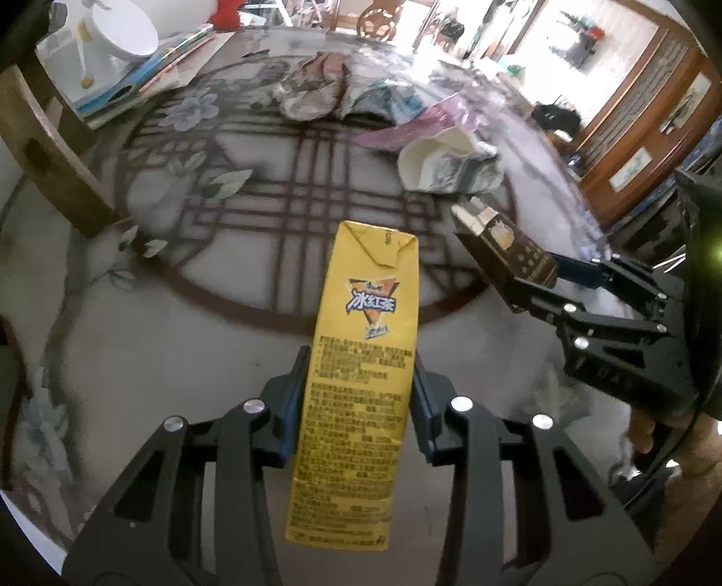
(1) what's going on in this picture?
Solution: a robot gripper holds a yellow drink carton over a patterned table while another gripper on the right holds a small dark brown box, with crumpled wrappers further back.
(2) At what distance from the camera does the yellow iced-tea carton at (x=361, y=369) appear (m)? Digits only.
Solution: 0.095
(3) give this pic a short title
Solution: grippers at a cluttered table
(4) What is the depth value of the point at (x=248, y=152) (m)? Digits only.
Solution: 0.208
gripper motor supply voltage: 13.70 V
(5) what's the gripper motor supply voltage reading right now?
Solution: it's reading 13.70 V.
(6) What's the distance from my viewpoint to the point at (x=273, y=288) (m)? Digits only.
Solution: 0.163
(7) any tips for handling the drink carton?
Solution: grip it gently by the sides so it doesn't get crushed or leak.
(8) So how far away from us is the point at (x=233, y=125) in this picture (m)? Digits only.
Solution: 0.219
